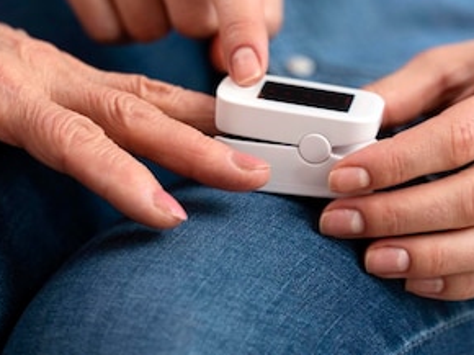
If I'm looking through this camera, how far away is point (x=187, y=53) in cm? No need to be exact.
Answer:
73 cm
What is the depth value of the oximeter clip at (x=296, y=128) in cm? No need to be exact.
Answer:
59 cm
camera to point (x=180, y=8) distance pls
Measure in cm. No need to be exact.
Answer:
67 cm
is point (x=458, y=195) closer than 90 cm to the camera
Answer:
yes
